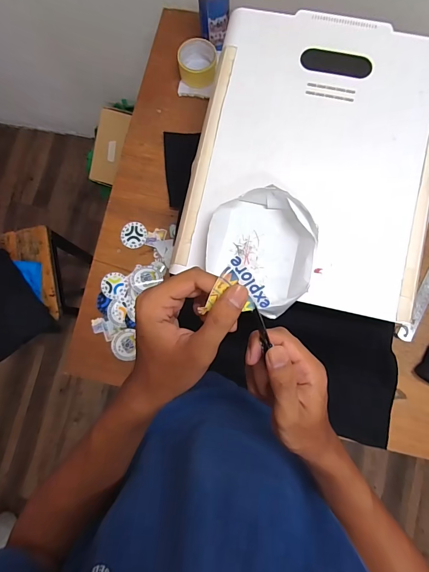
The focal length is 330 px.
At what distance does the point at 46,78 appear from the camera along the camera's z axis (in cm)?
152.9

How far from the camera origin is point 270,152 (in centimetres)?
56.3

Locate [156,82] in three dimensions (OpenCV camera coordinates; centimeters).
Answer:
(-13.8, -48.2, 77.6)

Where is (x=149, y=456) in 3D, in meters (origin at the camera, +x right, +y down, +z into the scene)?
(-0.072, 0.188, 0.362)

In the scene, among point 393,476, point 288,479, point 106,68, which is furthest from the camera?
point 106,68

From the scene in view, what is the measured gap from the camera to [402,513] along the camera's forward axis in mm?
1332

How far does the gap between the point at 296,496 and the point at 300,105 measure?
580mm

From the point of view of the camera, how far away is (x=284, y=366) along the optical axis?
269 millimetres

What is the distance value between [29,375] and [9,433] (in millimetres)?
259

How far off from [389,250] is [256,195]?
235mm

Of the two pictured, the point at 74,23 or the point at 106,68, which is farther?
the point at 106,68

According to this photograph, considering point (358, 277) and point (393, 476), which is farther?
point (393, 476)

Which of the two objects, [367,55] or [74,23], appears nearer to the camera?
[367,55]

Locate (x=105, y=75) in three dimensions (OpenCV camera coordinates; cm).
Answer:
(-52.3, -101.6, 157.5)

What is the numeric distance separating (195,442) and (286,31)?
679 mm

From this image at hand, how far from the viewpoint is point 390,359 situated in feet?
2.041

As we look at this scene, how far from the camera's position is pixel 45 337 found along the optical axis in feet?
4.935

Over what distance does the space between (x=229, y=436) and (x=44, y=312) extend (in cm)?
83.9

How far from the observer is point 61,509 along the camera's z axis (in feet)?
0.978

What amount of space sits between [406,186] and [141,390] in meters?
0.525

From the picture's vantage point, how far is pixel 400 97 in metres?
0.557

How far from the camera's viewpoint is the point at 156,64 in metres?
0.785

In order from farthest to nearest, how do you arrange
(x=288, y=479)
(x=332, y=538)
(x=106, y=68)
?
(x=106, y=68) → (x=288, y=479) → (x=332, y=538)
